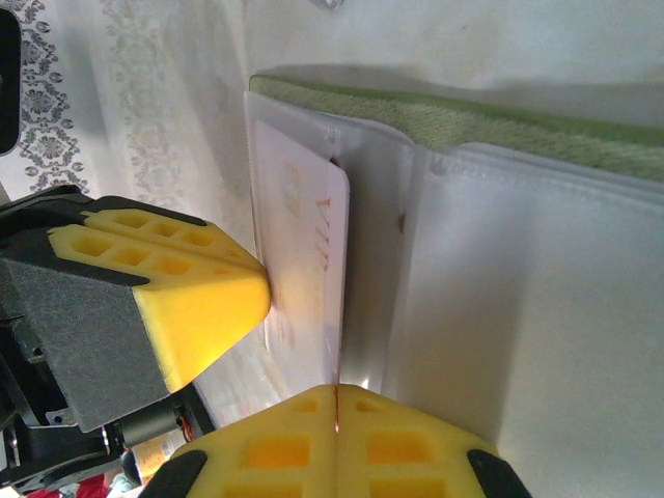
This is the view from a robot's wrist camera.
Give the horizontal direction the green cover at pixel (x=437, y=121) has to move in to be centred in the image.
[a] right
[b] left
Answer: b
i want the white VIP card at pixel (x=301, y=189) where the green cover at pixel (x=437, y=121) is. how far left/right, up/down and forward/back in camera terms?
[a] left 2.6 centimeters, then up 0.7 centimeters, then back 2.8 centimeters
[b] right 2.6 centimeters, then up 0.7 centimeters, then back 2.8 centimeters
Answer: b
